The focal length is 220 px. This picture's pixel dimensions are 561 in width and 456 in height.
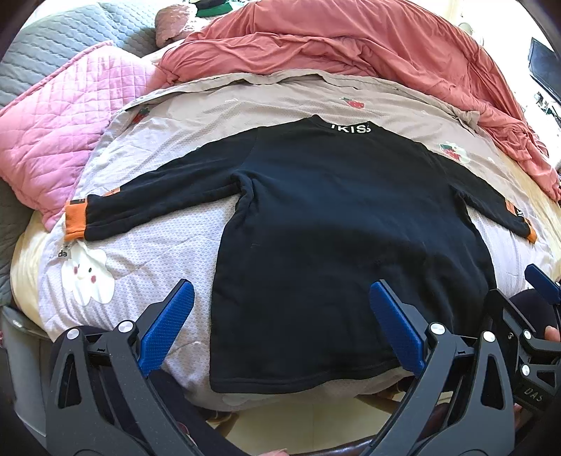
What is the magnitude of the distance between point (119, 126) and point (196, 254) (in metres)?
0.445

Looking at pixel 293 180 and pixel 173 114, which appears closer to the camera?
pixel 293 180

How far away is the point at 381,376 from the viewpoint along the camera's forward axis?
0.178 m

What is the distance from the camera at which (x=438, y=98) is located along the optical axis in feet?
1.682

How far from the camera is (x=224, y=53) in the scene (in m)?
0.497

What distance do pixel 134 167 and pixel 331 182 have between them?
0.364 meters

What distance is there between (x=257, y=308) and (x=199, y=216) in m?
0.148

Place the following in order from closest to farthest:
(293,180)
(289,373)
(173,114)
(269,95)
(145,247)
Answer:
(289,373) → (145,247) → (293,180) → (173,114) → (269,95)

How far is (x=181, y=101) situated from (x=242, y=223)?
438mm

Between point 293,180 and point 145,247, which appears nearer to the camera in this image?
point 145,247

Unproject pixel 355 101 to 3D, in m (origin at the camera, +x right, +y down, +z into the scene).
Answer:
(0.201, -0.326, 0.485)

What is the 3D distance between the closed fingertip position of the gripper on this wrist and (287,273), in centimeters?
9.2

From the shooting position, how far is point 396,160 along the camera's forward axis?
35.2 cm

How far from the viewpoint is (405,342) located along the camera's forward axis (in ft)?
0.221

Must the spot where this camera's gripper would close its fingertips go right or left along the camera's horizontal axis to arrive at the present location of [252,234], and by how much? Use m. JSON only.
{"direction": "left", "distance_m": 0.030}

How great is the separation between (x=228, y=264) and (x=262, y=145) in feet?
0.728

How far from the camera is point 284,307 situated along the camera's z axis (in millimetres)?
205

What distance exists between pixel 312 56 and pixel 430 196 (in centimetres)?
56.8

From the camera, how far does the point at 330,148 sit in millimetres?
356

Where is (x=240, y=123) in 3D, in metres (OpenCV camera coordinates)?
(-0.084, -0.210, 0.414)

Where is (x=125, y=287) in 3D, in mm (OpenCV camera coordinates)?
(-197, 80, 216)

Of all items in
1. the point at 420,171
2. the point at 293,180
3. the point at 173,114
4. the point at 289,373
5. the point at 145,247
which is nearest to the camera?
the point at 289,373

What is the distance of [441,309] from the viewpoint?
0.195 m

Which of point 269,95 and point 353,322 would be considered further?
point 269,95

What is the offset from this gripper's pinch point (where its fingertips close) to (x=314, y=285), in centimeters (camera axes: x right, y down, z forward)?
(3.6, 2.9, 8.6)

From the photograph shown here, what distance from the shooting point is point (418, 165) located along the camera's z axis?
348mm

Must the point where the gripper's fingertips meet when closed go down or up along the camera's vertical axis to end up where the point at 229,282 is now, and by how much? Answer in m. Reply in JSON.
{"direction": "down", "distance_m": 0.025}
